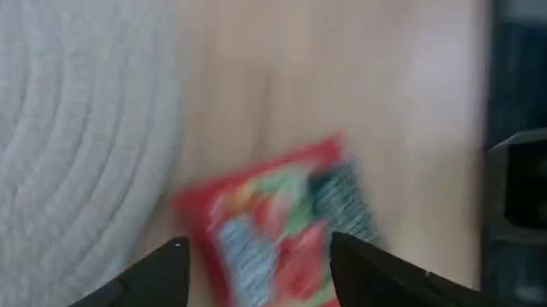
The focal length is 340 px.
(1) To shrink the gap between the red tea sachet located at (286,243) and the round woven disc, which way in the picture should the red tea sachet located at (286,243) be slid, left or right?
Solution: Left
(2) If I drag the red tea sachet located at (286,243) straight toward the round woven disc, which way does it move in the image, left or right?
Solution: Left
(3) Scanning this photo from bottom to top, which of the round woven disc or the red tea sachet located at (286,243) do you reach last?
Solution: The round woven disc
